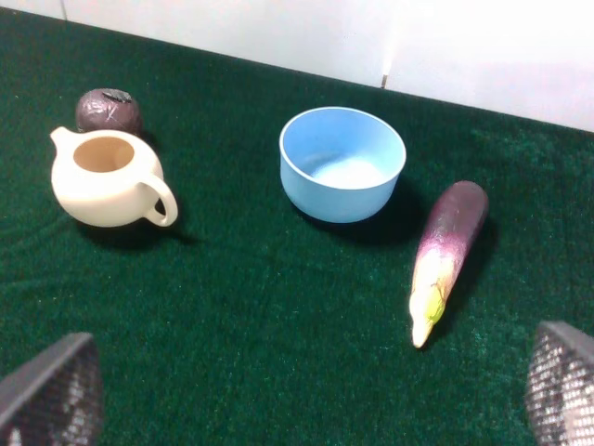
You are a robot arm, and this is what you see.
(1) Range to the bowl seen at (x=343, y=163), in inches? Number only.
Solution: 22.3
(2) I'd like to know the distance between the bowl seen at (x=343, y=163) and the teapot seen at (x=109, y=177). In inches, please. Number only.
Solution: 9.1
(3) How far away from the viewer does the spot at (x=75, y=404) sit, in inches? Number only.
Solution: 3.9
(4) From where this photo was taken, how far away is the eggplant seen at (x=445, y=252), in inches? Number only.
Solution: 17.8
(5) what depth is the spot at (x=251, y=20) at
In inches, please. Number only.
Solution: 25.8
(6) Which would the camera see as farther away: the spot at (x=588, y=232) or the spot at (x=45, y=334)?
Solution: spot at (x=588, y=232)
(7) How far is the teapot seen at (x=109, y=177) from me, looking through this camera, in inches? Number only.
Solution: 17.6
